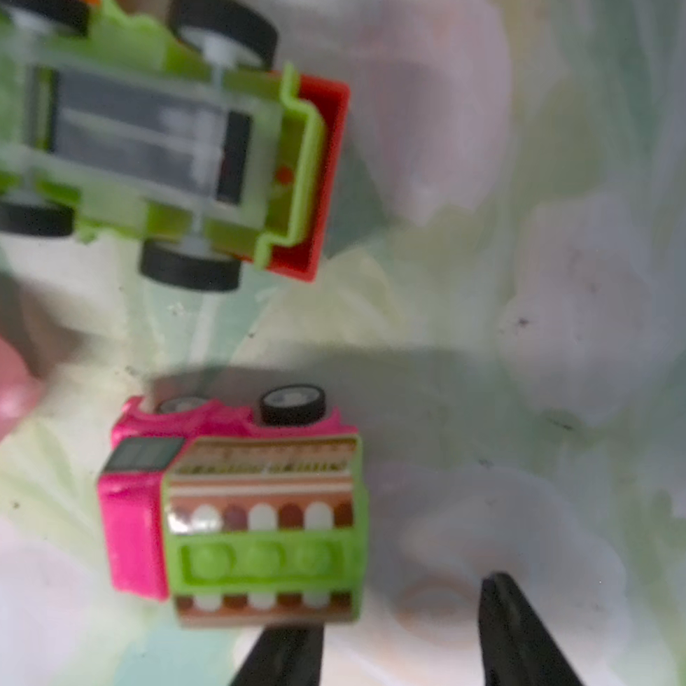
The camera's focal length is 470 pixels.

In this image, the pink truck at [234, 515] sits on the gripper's left.
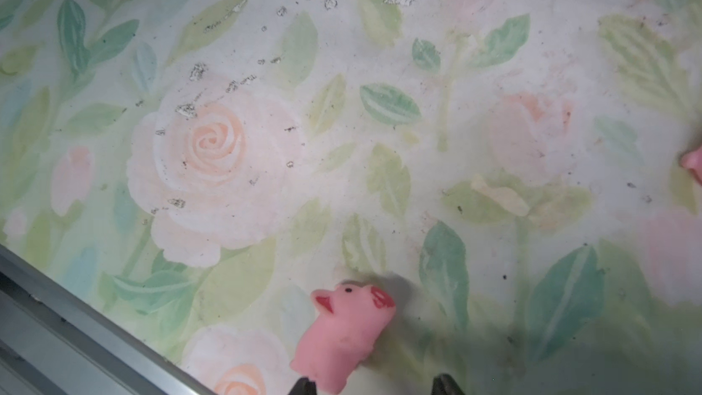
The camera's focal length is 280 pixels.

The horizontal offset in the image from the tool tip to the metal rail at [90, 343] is 158 mm left.
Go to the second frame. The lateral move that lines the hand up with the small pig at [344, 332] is 9 mm left.
